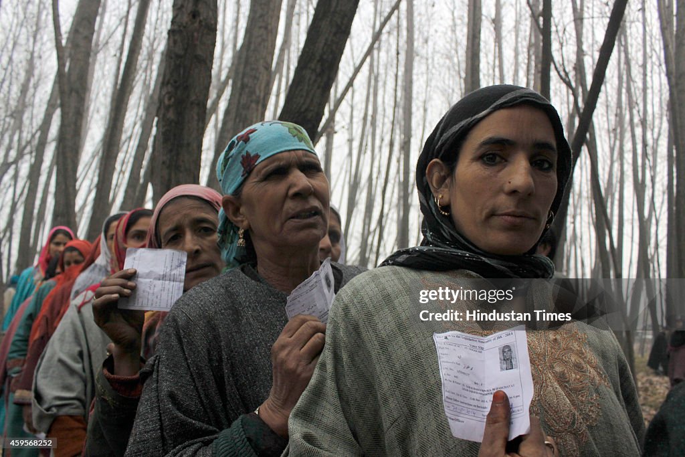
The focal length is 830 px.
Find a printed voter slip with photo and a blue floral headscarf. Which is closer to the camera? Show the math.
Printed voter slip with photo: at (483, 379), depth ≈ 96.5 cm
Blue floral headscarf: at (245, 163), depth ≈ 147.4 cm
Depths: 96.5 < 147.4
Closer to the camera: printed voter slip with photo
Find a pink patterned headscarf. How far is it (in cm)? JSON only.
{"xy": [177, 194], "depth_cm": 173.3}
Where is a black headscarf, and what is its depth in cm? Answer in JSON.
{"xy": [441, 226], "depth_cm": 117.8}
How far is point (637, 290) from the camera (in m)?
1.090
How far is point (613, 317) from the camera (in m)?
1.116
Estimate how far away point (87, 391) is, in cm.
179.1
